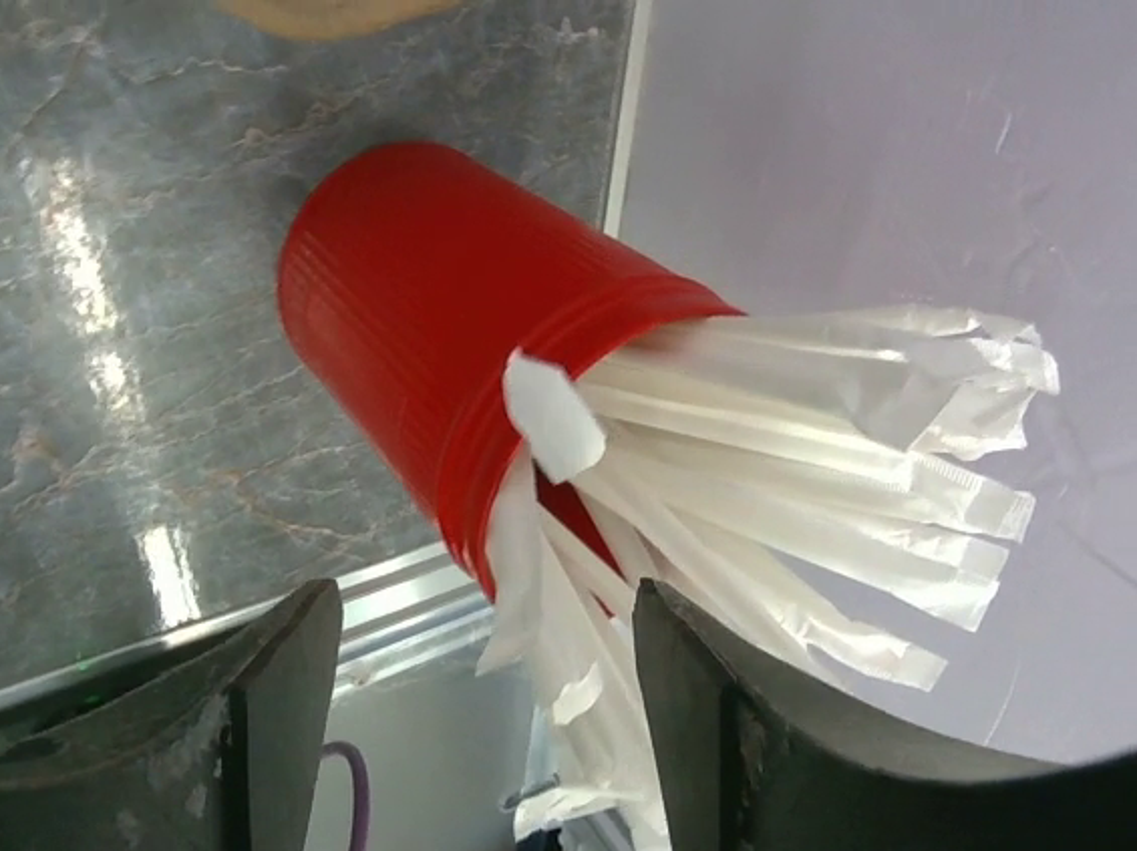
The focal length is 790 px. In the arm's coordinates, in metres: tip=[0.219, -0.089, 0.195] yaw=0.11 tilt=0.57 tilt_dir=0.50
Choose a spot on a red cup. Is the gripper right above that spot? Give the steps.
Red cup: at (425, 266)
Going straight down, the gripper lands at: (215, 266)
Error right in the image ≈ 0.043 m
Error up in the image ≈ 0.018 m
Image right, in the arm's axes = (cos(yaw), sin(yaw)) = (cos(0.11), sin(0.11)) = (0.994, 0.110)
Image up, in the arm's axes = (-sin(yaw), cos(yaw)) = (-0.110, 0.994)
Move = error right × image right + error up × image up = 0.043 × (0.994, 0.110) + 0.018 × (-0.110, 0.994) = (0.041, 0.023) m
New position = tip + move = (0.219, -0.089) + (0.041, 0.023) = (0.260, -0.066) m
Distance to move = √(0.041² + 0.023²) = 0.047 m
Lined up (within 0.02 m)? 0.047 ≥ 0.02, so no
